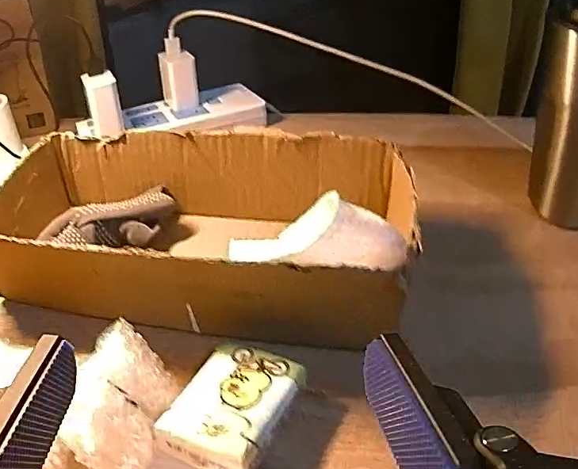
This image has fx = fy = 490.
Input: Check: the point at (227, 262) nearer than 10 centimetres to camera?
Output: No.
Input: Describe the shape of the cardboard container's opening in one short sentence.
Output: The opening is a long rectangle.
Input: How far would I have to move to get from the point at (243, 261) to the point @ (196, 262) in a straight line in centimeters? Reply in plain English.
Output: That's roughly 2.3 centimetres.
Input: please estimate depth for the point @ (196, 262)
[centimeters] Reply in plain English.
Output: Depth: 22.7 centimetres.
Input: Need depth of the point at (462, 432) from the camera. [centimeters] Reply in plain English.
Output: I'd say 8.2 centimetres.
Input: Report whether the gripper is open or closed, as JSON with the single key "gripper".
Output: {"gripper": "open"}
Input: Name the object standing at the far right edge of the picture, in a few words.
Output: a metallic bottle or tumbler
